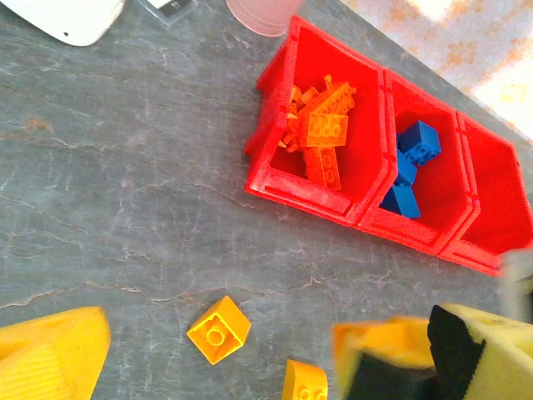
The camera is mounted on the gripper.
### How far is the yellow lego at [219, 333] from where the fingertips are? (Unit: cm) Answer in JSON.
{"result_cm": 16.9}

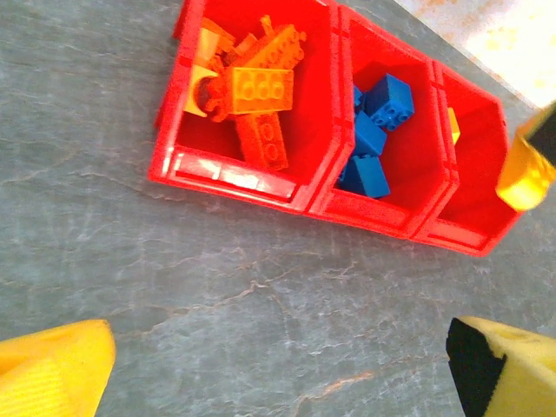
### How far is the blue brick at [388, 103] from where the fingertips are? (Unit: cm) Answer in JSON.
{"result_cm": 28.7}

